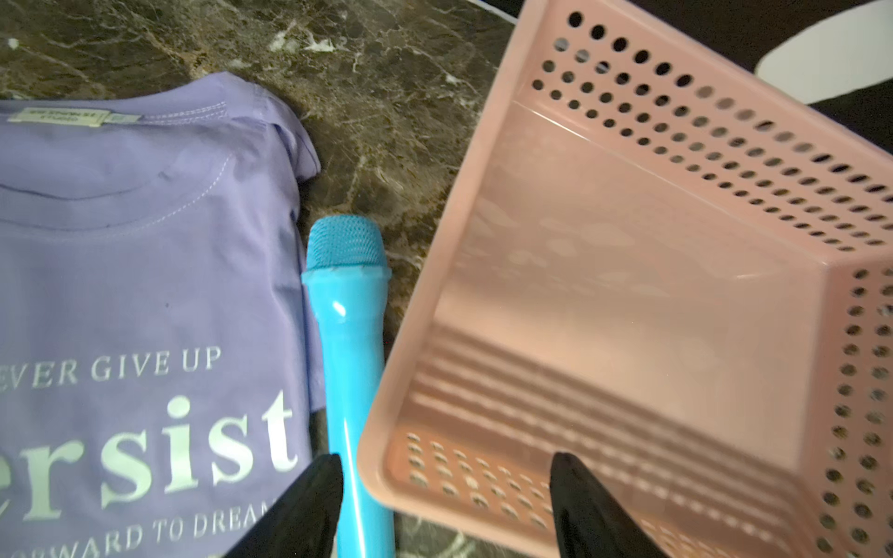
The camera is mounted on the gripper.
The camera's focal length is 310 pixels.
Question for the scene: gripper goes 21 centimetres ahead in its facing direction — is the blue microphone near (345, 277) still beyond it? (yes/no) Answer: no
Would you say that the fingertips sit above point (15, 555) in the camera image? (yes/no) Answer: Yes.
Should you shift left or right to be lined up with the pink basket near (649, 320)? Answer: My answer: right.
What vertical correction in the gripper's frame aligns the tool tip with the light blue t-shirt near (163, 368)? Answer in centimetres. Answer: For the arm to point straight at the light blue t-shirt near (163, 368), its up/down shift in gripper coordinates is 2.8 centimetres down.
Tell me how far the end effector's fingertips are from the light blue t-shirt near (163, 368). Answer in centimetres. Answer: The light blue t-shirt near (163, 368) is 17.4 centimetres away.
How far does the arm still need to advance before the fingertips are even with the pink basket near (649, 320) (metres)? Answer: I'd say 0.138 metres.
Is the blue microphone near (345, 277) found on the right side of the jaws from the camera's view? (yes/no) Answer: no
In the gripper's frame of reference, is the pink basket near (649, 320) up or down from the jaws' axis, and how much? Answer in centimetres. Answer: The TCP, moving up or down in the tool frame to center on the pink basket near (649, 320), needs to go 3.8 centimetres down.
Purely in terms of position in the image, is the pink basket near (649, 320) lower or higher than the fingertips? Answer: The pink basket near (649, 320) is higher in the image.
